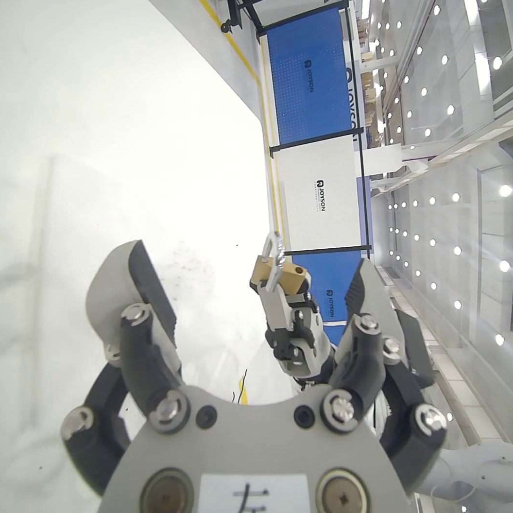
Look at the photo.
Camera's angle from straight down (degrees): 69 degrees
